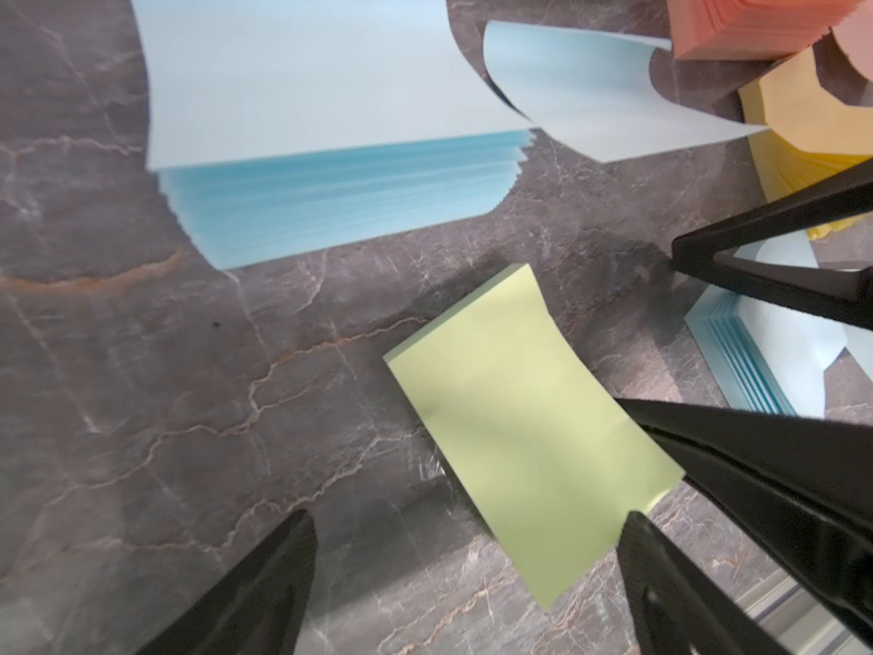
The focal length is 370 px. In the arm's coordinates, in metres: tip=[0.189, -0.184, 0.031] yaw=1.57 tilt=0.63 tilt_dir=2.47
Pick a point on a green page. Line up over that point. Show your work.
Green page: pixel (554, 460)
Where the gripper would land: (433, 495)
Offset right in the picture ≈ 0.027 m
Offset up in the picture ≈ 0.015 m
Picture right, in the arm's axes = (cos(yaw), sin(yaw)) = (cos(1.57), sin(1.57)) = (0.001, 1.000)
Picture up, in the arm's axes = (-sin(yaw), cos(yaw)) = (-1.000, 0.001)
Move = offset right × picture right + offset up × picture up = 0.027 × (0.001, 1.000) + 0.015 × (-1.000, 0.001) = (-0.015, 0.027) m
Goal = tip + move = (0.189, -0.184) + (-0.015, 0.027) = (0.174, -0.157) m
Length of the move = √((-0.015)² + 0.027²) = 0.031 m
Already lined up (within 0.02 m)? 0.031 ≥ 0.02, so no
